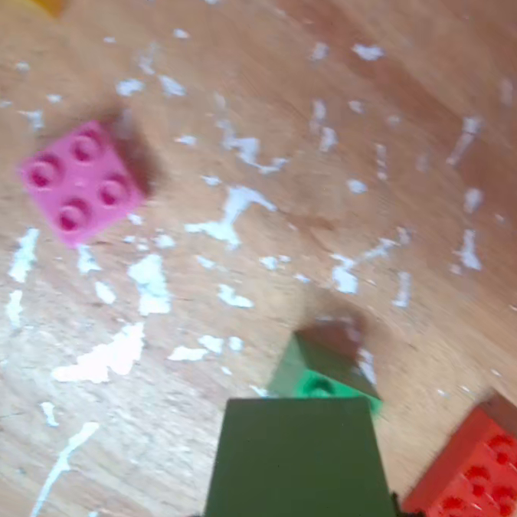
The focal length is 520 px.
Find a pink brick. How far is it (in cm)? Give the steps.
Location: (83, 189)
Edge pixels: (40, 210), (122, 159)
Apparent span = √((122 − 40)² + (210 − 159)²) = 97 px
Real span ≈ 3.2 cm
Distance from the camera = focal length × real span ÷ apparent span = 520 × 3.2 ÷ 97 = 17.2 cm
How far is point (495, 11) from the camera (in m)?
0.21
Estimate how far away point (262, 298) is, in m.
0.21
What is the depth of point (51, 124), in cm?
19.1
